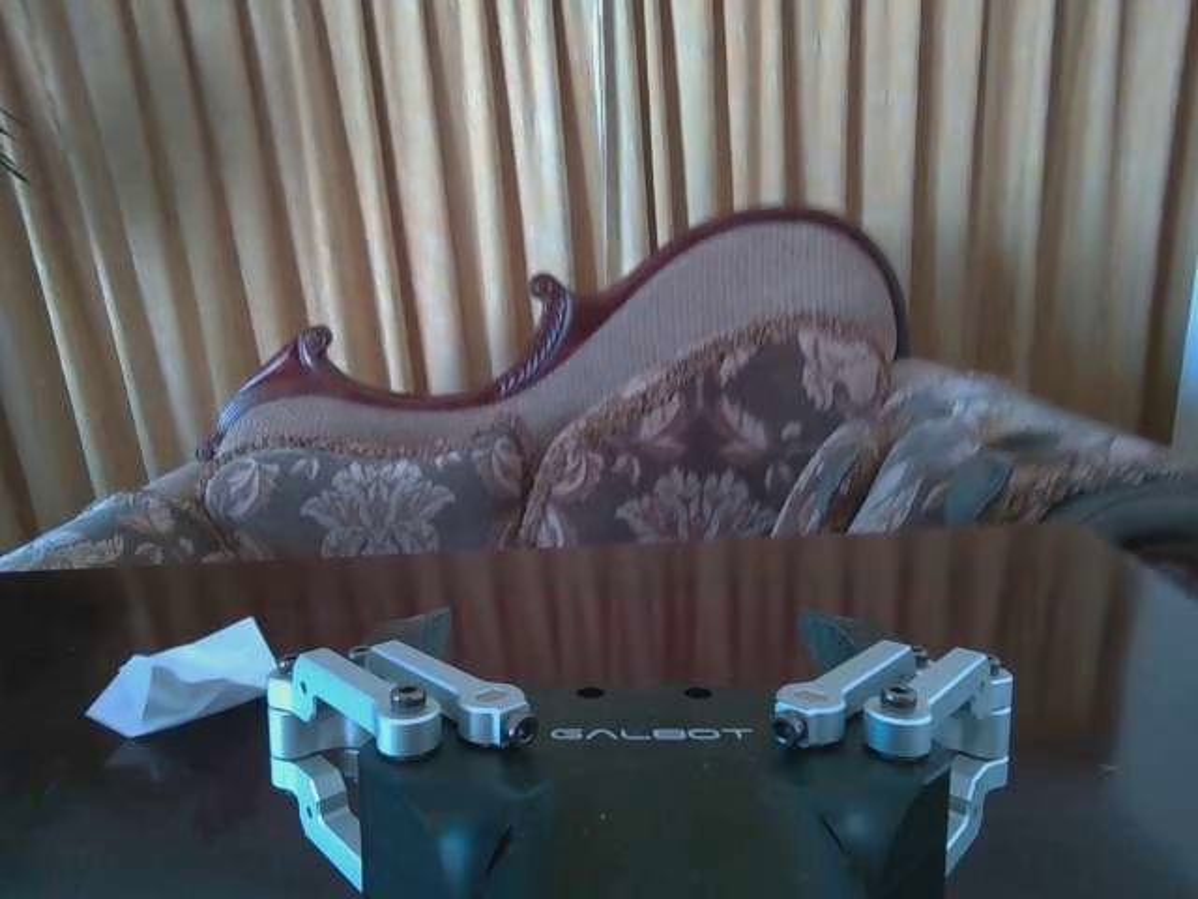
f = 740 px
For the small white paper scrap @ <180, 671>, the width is 0.039 m.
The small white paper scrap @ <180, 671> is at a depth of 0.382 m.
